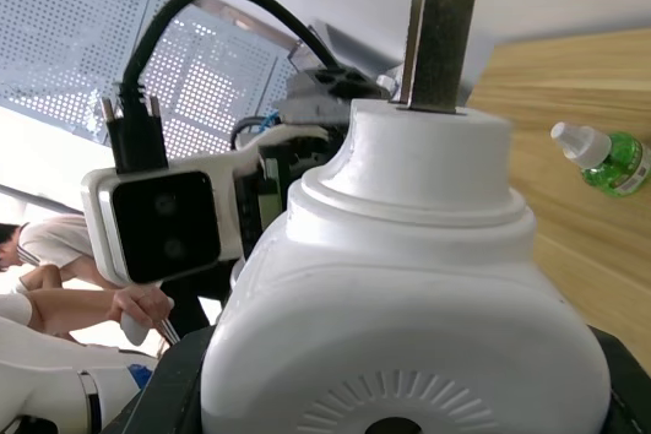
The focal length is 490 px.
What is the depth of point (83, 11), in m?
1.110
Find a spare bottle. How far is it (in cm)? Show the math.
Location: (600, 156)
Edge pixels: (553, 129), (646, 179)
Apparent size = √((646 − 553)² + (179 − 129)²) = 106 px
Physical size ≈ 7.8 cm
Distance = focal length × physical size ÷ apparent size = 490 × 7.8 ÷ 106 = 36.1 cm
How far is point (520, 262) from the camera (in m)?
0.066
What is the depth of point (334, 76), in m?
0.203
